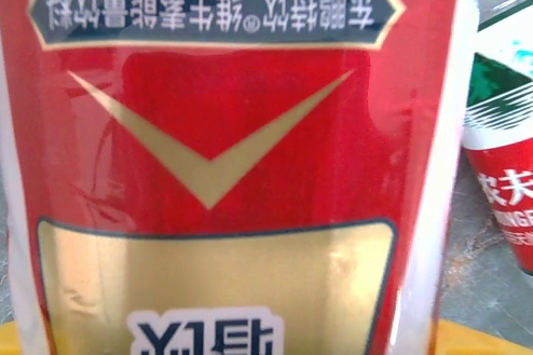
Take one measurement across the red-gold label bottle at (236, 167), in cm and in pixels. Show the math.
Real size ~ 6.4 cm
Edges: (2, 167), (454, 167)
Apparent size = 454 - 2 = 452 px
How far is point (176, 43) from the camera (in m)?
0.055
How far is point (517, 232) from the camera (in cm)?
14.3
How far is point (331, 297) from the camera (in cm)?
5.6
